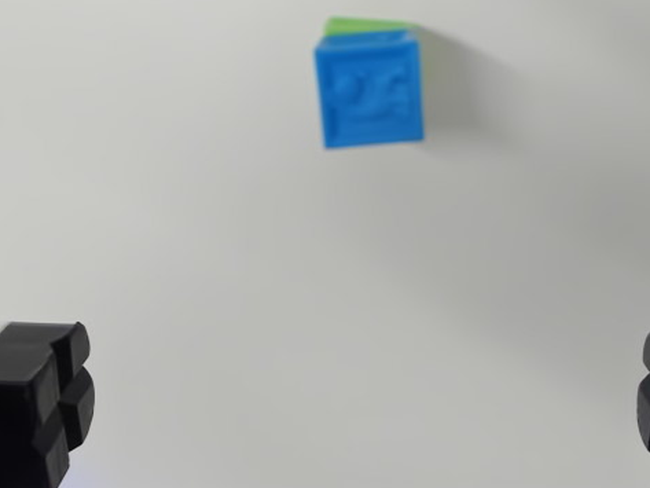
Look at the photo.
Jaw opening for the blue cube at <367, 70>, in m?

0.052 m wide.

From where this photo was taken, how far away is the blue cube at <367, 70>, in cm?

I'd say 36.1 cm.

